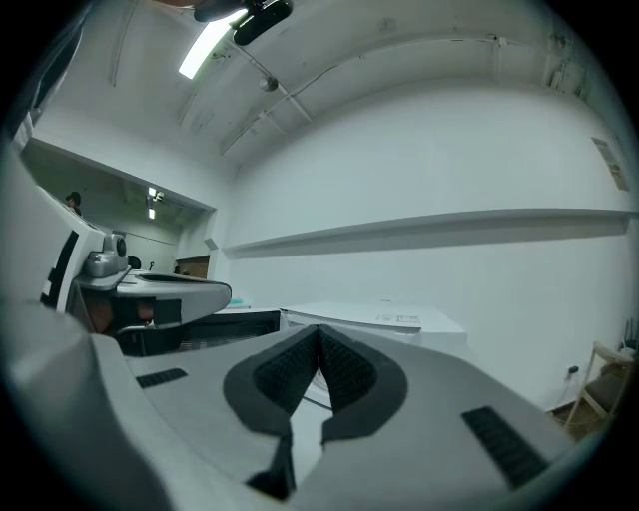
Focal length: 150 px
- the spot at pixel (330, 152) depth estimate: 45.4 in.
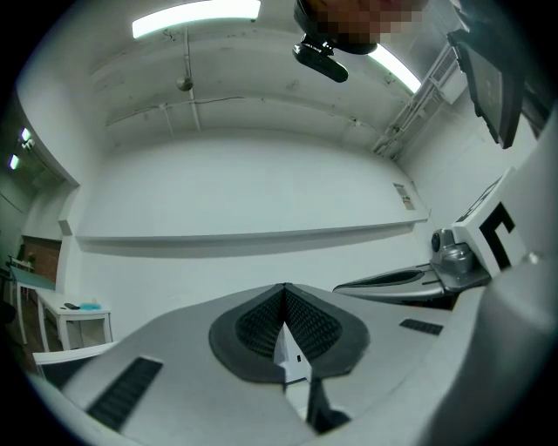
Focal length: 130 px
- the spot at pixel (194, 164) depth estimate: 43.9 in.
